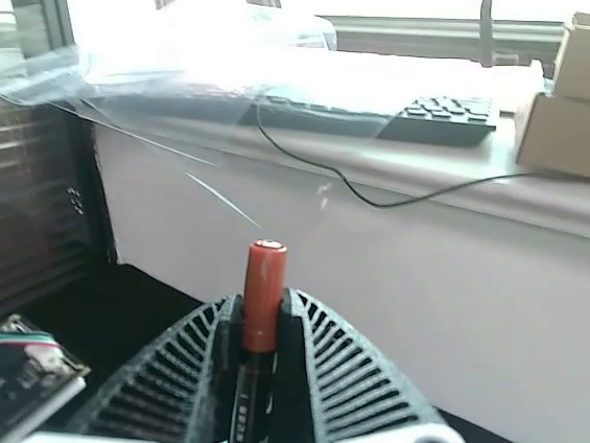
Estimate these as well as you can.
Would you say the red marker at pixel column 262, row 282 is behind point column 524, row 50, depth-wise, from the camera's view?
No
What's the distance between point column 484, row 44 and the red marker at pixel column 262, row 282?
Around 63.1 centimeters
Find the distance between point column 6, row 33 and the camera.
Around 54.1 centimeters
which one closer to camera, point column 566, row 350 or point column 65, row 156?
Point column 566, row 350
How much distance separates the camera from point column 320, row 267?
Around 50.7 centimeters
